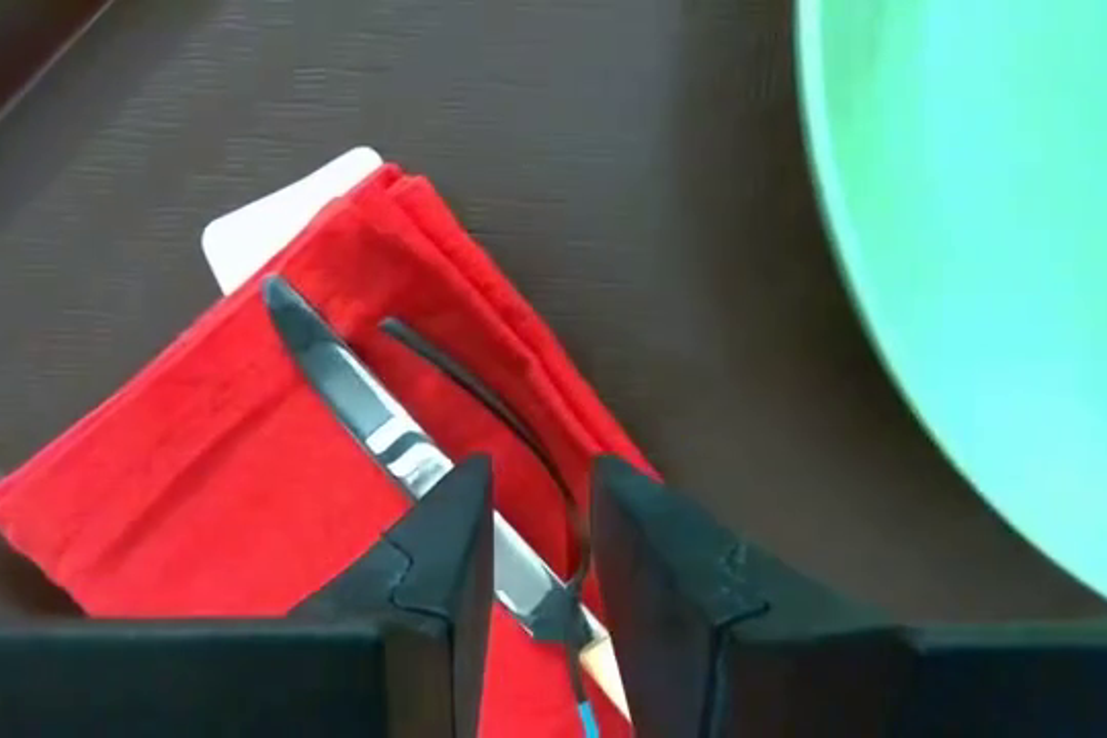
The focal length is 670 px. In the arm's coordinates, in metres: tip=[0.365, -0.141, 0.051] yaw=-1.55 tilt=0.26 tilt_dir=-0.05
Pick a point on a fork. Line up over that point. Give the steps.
Fork: at (466, 390)
Where the gripper would land: (532, 446)
Gap right in the picture ≈ -0.015 m
Gap up in the picture ≈ 0.012 m
Picture right, in the arm's axes = (cos(yaw), sin(yaw)) = (cos(-1.55), sin(-1.55)) = (0.021, -1.000)
Picture up, in the arm's axes = (-sin(yaw), cos(yaw)) = (1.000, 0.021)
Move = gap right × picture right + gap up × picture up = -0.015 × (0.021, -1.000) + 0.012 × (1.000, 0.021) = (0.012, 0.015) m
Goal = tip + move = (0.365, -0.141) + (0.012, 0.015) = (0.377, -0.126) m
Length of the move = √(0.012² + 0.015²) = 0.019 m
Lined up before the move (within 0.02 m)? 0.019 < 0.02, so yes
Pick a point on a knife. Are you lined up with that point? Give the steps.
Knife: at (351, 390)
Where the gripper would land: (532, 446)
Gap right in the picture ≈ -0.040 m
Gap up in the picture ≈ 0.012 m
Picture right, in the arm's axes = (cos(yaw), sin(yaw)) = (cos(-1.55), sin(-1.55)) = (0.021, -1.000)
Picture up, in the arm's axes = (-sin(yaw), cos(yaw)) = (1.000, 0.021)
Move = gap right × picture right + gap up × picture up = -0.040 × (0.021, -1.000) + 0.012 × (1.000, 0.021) = (0.011, 0.040) m
Goal = tip + move = (0.365, -0.141) + (0.011, 0.040) = (0.376, -0.101) m
Length of the move = √(0.011² + 0.040²) = 0.041 m
Lined up (within 0.02 m)? 0.041 ≥ 0.02, so no
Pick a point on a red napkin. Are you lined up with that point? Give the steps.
Red napkin: at (220, 472)
Where the gripper would land: (532, 446)
Gap right in the picture ≈ -0.071 m
Gap up in the picture ≈ -0.008 m
Picture right, in the arm's axes = (cos(yaw), sin(yaw)) = (cos(-1.55), sin(-1.55)) = (0.021, -1.000)
Picture up, in the arm's axes = (-sin(yaw), cos(yaw)) = (1.000, 0.021)
Move = gap right × picture right + gap up × picture up = -0.071 × (0.021, -1.000) + (-0.008) × (1.000, 0.021) = (-0.009, 0.071) m
Goal = tip + move = (0.365, -0.141) + (-0.009, 0.071) = (0.356, -0.070) m
Length of the move = √((-0.009)² + 0.071²) = 0.072 m
Lined up (within 0.02 m)? 0.072 ≥ 0.02, so no
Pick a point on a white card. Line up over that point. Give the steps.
White card: at (290, 206)
Where the gripper would land: (532, 446)
Gap right in the picture ≈ -0.056 m
Gap up in the picture ≈ 0.054 m
Picture right, in the arm's axes = (cos(yaw), sin(yaw)) = (cos(-1.55), sin(-1.55)) = (0.021, -1.000)
Picture up, in the arm's axes = (-sin(yaw), cos(yaw)) = (1.000, 0.021)
Move = gap right × picture right + gap up × picture up = -0.056 × (0.021, -1.000) + 0.054 × (1.000, 0.021) = (0.053, 0.057) m
Goal = tip + move = (0.365, -0.141) + (0.053, 0.057) = (0.418, -0.084) m
Length of the move = √(0.053² + 0.057²) = 0.078 m
Lined up before the move (within 0.02 m)? 0.078 ≥ 0.02, so no
